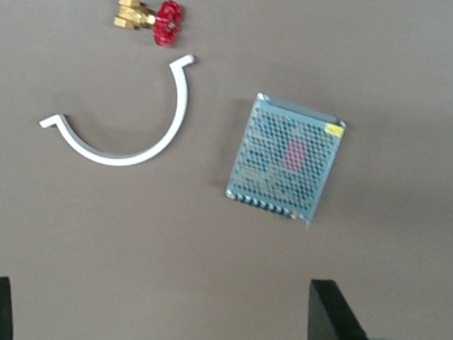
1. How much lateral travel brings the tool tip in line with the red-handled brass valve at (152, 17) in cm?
left by 3.4 centimeters
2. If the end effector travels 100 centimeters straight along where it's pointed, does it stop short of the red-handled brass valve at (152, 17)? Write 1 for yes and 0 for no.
0
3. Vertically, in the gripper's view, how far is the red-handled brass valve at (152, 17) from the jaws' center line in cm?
up by 13.8 centimeters
